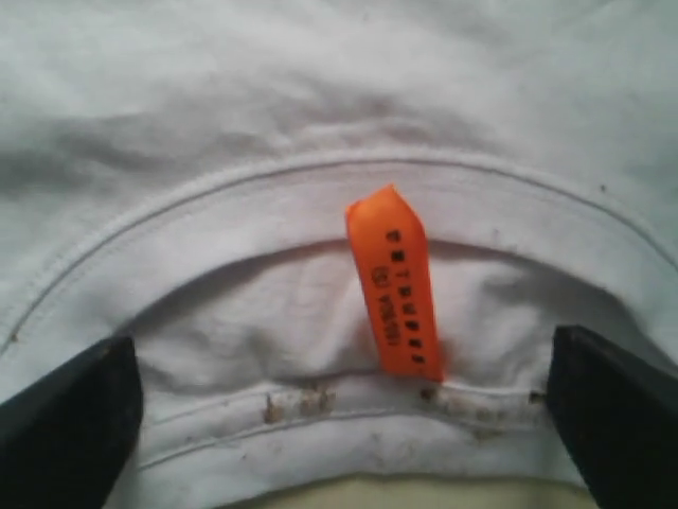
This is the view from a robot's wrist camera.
Operator: What's the grasp width for the orange neck tag?
Robot: I'd say 14 mm.
Operator: Between the collar at (319, 403) and the orange neck tag at (397, 287), how far is it?
Robot: It comes to 39 mm.
Operator: Who is nearer to the camera, the orange neck tag or the collar?
Robot: The orange neck tag, I think.
